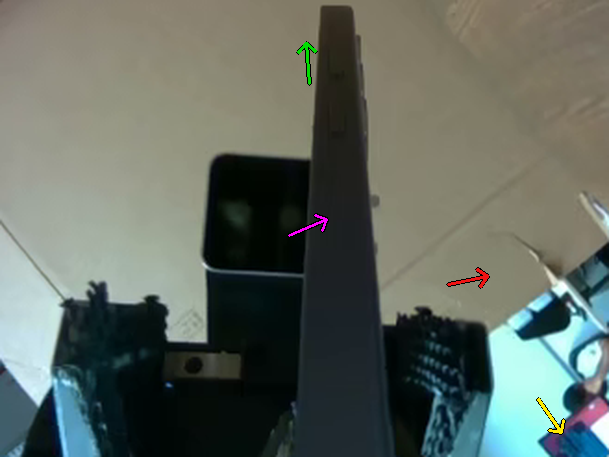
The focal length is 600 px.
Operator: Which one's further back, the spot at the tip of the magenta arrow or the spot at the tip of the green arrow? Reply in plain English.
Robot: Ranking the spot at the tip of the magenta arrow and the spot at the tip of the green arrow by depth, the farther comes out as the spot at the tip of the green arrow.
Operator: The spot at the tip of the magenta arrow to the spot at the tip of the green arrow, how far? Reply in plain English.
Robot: From the spot at the tip of the magenta arrow to the spot at the tip of the green arrow it is 76.6 cm.
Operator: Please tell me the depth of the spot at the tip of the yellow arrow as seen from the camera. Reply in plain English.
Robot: The spot at the tip of the yellow arrow is at a depth of 272.4 cm.
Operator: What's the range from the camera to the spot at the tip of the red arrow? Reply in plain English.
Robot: The distance between the lens and the spot at the tip of the red arrow is 83.1 cm.
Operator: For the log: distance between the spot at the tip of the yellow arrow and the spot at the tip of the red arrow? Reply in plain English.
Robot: The spot at the tip of the yellow arrow and the spot at the tip of the red arrow sit about 230.0 cm from each other.
